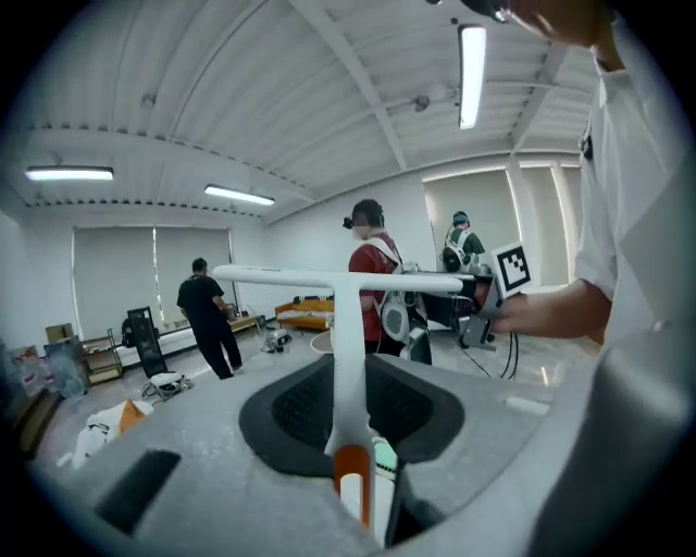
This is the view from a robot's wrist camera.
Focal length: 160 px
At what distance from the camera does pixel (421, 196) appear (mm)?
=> 2688 millimetres
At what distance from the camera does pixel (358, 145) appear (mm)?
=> 2041 millimetres
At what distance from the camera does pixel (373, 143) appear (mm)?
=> 2011 millimetres
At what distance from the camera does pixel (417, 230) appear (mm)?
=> 2791 millimetres
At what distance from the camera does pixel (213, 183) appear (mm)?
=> 2130 millimetres
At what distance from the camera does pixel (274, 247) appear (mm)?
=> 4324 millimetres
